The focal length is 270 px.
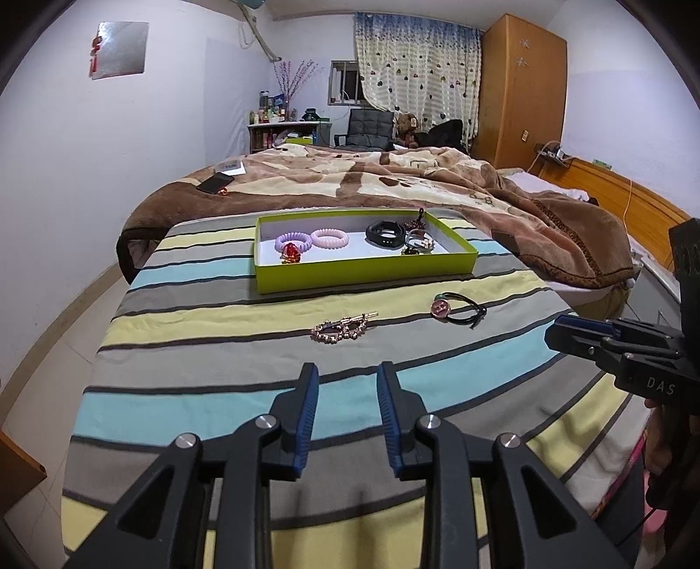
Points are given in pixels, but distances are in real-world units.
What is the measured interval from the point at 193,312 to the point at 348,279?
169 mm

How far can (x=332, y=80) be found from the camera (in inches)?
82.55

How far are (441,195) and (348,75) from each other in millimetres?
2307

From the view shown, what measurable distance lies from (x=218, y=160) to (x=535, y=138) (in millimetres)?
2537

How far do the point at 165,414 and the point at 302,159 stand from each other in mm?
1184

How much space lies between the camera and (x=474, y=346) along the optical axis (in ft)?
0.758

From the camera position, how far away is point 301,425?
78 mm

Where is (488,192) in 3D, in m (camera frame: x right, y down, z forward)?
(0.645, -0.490, 1.030)

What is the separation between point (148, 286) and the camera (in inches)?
10.59

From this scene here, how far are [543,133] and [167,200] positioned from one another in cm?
235.9

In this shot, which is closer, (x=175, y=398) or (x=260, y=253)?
(x=175, y=398)

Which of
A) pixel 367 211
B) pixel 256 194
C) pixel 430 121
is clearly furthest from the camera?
pixel 430 121

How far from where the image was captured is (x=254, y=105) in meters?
2.054

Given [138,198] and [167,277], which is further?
[138,198]

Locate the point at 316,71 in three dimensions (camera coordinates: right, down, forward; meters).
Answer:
(-0.314, -2.375, 2.026)

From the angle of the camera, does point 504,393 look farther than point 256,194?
No

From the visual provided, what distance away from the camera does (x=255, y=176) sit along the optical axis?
89.4 centimetres

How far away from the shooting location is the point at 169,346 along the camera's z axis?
20.4 cm

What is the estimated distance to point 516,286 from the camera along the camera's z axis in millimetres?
319

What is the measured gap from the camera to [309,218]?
0.388 m

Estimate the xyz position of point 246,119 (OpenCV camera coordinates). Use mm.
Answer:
(-956, -1726, 2014)

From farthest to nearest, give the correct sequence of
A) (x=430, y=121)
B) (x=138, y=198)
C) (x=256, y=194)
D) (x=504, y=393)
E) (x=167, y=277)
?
(x=430, y=121) → (x=138, y=198) → (x=256, y=194) → (x=167, y=277) → (x=504, y=393)

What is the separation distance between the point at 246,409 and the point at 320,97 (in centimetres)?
298.9
